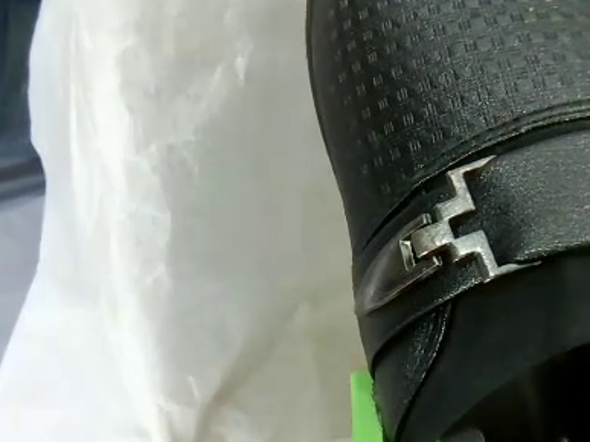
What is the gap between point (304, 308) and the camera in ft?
0.672

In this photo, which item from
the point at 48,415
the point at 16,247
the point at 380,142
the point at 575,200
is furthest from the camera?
the point at 16,247

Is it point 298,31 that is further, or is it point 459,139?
point 298,31

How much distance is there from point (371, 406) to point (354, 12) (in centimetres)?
9.6

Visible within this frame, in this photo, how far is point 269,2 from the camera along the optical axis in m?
0.173

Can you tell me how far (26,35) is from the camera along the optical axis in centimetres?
40.2

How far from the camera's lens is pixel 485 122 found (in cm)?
10.2

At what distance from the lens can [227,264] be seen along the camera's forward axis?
186 millimetres

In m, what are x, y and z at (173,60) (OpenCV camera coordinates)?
(-0.036, -0.048, 0.157)

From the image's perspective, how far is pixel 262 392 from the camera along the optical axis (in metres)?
0.213

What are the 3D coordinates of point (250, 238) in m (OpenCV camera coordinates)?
(-0.015, 0.006, 0.187)

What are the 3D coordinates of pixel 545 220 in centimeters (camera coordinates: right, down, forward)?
(4.4, -0.1, 9.1)

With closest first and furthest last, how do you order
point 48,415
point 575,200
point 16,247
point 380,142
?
point 575,200
point 380,142
point 48,415
point 16,247

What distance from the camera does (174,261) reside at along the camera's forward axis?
17.0 centimetres

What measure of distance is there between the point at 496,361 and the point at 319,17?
97 mm

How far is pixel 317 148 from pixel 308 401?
10.5cm

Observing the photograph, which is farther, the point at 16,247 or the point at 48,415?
the point at 16,247

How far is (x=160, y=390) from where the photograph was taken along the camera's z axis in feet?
0.575

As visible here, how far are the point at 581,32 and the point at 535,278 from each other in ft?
0.173

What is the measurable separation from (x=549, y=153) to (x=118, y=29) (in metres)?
0.117

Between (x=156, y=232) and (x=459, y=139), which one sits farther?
(x=156, y=232)

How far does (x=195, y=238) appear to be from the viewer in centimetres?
17.5

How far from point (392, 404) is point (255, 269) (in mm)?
89
